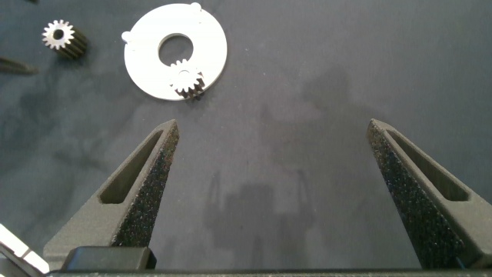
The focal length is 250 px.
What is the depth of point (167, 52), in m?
0.346
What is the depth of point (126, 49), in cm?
34.2
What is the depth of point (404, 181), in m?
0.094
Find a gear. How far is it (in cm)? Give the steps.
Pixel: (64, 38)
Opposite edges: (57, 51), (73, 27)
Apparent span = √((73 - 57)² + (51 - 27)²) = 29 px
True span ≈ 3.9 cm
Depth = focal length × true span / apparent span = 250 × 3.9 / 29 = 33.6 cm
